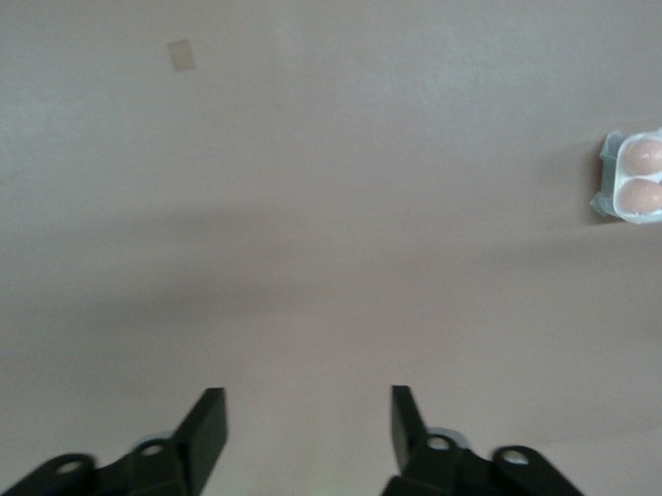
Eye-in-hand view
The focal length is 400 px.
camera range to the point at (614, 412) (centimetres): 59.5
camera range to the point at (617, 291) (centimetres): 54.0
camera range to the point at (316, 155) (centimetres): 46.4
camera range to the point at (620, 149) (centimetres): 45.3
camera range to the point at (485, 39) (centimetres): 44.1
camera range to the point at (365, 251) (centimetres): 50.0
